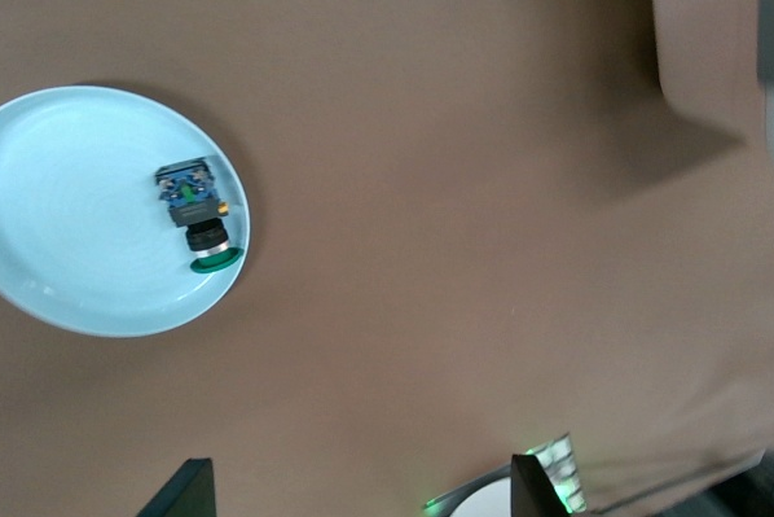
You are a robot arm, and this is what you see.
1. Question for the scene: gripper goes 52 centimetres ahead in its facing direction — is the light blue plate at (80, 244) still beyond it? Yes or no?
no
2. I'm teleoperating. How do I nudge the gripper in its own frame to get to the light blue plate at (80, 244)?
The gripper should go 22.4 centimetres left, 6.7 centimetres up and 21.0 centimetres forward.
